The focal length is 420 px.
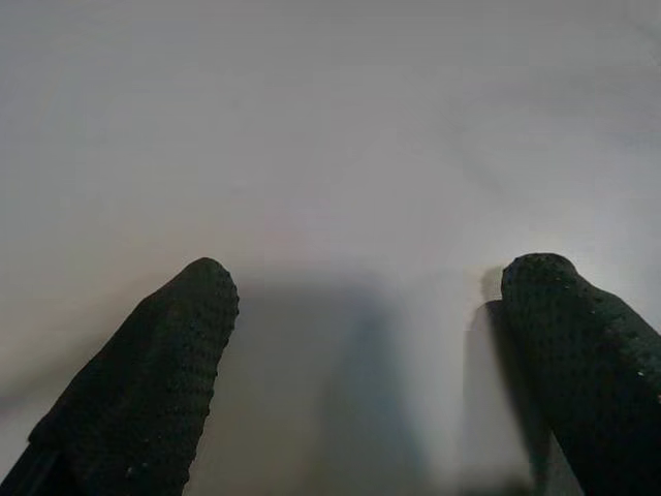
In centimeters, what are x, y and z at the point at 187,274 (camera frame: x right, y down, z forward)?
(-3.0, 0.6, 8.5)

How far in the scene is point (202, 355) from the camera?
77 millimetres

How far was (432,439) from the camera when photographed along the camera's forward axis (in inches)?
3.50

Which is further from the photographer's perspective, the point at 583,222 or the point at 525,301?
the point at 583,222

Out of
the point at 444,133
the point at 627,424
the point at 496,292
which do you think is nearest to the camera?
the point at 627,424

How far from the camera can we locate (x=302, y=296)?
10.9 cm

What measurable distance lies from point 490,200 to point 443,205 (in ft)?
0.049

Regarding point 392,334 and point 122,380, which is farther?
point 392,334

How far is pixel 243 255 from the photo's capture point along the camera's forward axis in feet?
0.380

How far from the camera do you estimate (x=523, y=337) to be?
0.087 metres

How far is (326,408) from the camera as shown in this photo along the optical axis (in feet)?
0.302

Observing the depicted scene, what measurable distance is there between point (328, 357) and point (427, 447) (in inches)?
1.13

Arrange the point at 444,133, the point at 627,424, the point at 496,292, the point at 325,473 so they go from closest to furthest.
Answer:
1. the point at 627,424
2. the point at 325,473
3. the point at 496,292
4. the point at 444,133

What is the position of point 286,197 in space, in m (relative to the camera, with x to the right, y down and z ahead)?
(-0.014, -0.015, 0.127)

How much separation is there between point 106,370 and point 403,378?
0.062 m

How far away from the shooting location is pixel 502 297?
100 mm

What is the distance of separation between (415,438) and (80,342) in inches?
3.18

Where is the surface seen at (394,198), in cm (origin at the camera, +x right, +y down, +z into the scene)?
(1.8, -1.5, 12.8)

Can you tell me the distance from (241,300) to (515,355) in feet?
0.226

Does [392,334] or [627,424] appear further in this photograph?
[392,334]

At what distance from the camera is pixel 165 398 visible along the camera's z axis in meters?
0.065

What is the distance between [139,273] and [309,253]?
0.149 feet

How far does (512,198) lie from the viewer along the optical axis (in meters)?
0.129
